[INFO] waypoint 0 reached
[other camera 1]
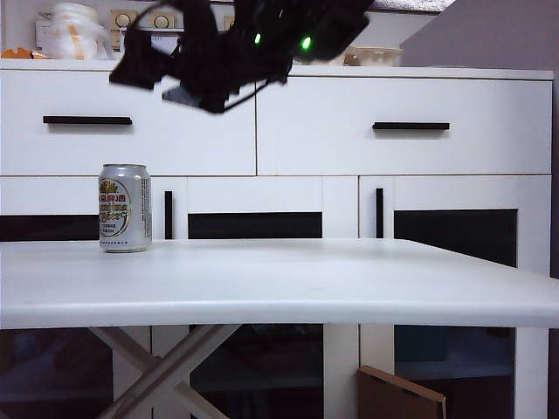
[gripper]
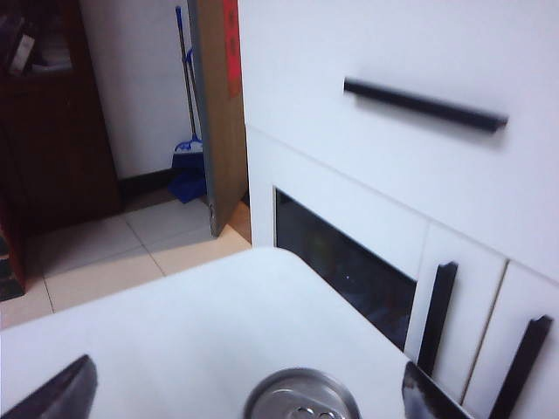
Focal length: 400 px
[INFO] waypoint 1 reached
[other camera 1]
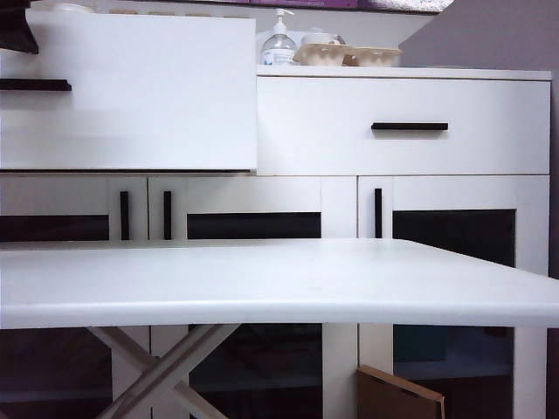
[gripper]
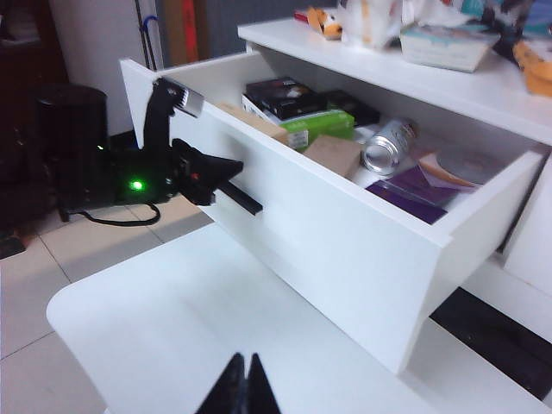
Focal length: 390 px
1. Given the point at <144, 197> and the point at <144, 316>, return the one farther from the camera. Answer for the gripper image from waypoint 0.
point at <144, 197>
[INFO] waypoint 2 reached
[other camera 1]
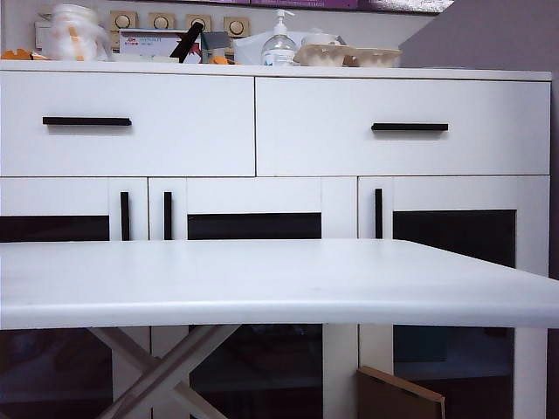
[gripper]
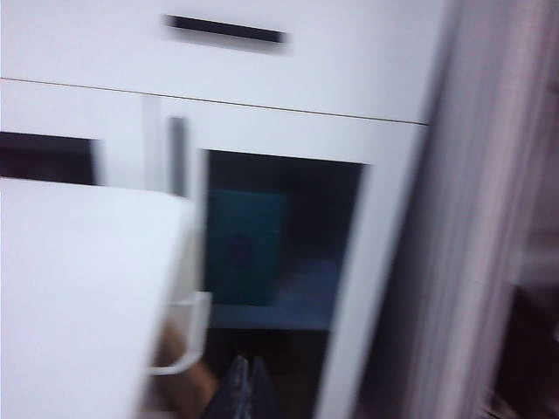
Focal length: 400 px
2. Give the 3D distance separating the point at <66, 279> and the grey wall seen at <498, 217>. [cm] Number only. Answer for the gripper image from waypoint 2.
51.2
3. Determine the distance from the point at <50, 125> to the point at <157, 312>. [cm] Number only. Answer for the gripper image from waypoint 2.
36.8
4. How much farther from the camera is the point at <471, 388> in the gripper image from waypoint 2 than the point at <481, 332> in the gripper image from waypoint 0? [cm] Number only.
31.6
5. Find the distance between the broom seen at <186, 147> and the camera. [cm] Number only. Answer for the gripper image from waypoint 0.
229.8
